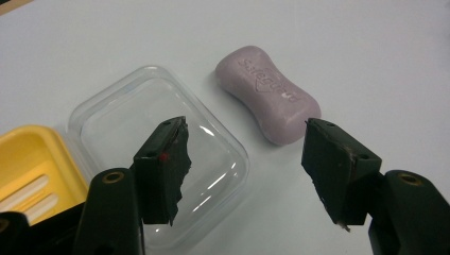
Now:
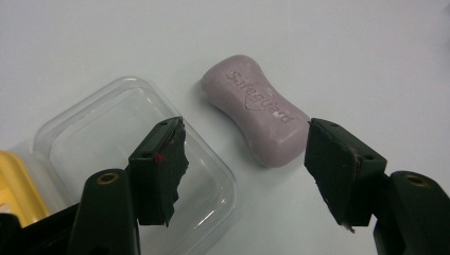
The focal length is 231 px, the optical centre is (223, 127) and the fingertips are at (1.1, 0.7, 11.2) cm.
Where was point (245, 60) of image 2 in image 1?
[255, 49]
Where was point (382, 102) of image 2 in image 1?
[387, 89]
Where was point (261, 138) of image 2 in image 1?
[270, 117]
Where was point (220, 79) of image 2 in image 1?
[232, 65]
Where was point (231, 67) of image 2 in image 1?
[243, 55]
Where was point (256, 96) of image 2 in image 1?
[266, 79]
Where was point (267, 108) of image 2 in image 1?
[276, 90]
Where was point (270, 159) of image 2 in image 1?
[279, 137]
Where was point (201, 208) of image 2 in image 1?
[214, 182]
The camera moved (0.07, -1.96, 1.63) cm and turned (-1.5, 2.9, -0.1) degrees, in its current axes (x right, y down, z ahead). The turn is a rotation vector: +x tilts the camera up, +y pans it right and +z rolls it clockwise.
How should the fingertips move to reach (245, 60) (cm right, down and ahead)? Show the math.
Same point in image 1: (255, 49)
Lens distortion: small
Corrected for the turn = (255, 49) rotated by (1.5, -2.9, 0.1) degrees = (244, 43)
Parallax in y = 43 − 60 = -17 px
Pixels from centre = 43 − 127 = -84 px
Depth = (focal length × move down − pixels from centre × move ahead) ÷ parallax = (231 × (-1.96) − (-84) × 1.63) ÷ (-17) = (-452.76 − (-136.92)) ÷ (-17) = -315.84 ÷ (-17) = 18.6 cm
Right of the camera = (x − centre x) × depth ÷ focal length = (245 − 223) × 18.6 ÷ 231 = 1.8 cm
Down from the camera = (y − centre y) × depth ÷ focal length = (60 − 127) × 18.6 ÷ 231 = -5.4 cm
From the fingertips = (right, down, depth) − fingertips = (1.8, -5.4, 18.6) − (1.1, 0.7, 11.2) = (0.7, -6.1, 7.4) cm
Between the fingers? no
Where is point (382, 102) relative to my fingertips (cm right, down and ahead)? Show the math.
Same point in image 1: (387, 89)
Lens distortion: small
Corrected for the turn = (387, 89) rotated by (1.5, -2.9, 0.1) degrees = (371, 84)
Parallax in y = 84 − 102 = -18 px
Pixels from centre = 84 − 127 = -43 px
Depth = (focal length × move down − pixels from centre × move ahead) ÷ parallax = (231 × (-1.96) − (-43) × 1.63) ÷ (-18) = (-452.76 − (-70.09)) ÷ (-18) = -382.67 ÷ (-18) = 21.3 cm
Right of the camera = (x − centre x) × depth ÷ focal length = (382 − 223) × 21.3 ÷ 231 = 14.7 cm
Down from the camera = (y − centre y) × depth ÷ focal length = (102 − 127) × 21.3 ÷ 231 = -2.3 cm
From the fingertips = (right, down, depth) − fingertips = (14.7, -2.3, 21.3) − (1.1, 0.7, 11.2) = (13.6, -3.0, 10.1) cm
Between the fingers? no
